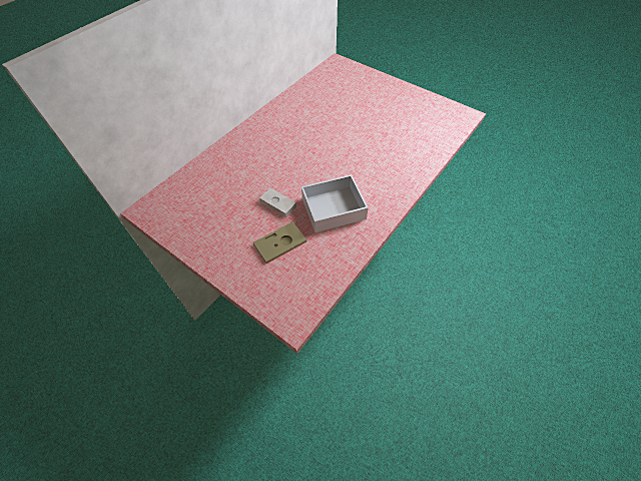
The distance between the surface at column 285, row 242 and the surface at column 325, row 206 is 0.169 meters.
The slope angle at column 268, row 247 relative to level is 0 degrees.
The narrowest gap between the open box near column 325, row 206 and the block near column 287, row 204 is 0.025 meters.
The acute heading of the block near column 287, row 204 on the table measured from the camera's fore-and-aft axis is 53 degrees.
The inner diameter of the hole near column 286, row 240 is 0.035 meters.
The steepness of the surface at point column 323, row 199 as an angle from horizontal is 1 degree.
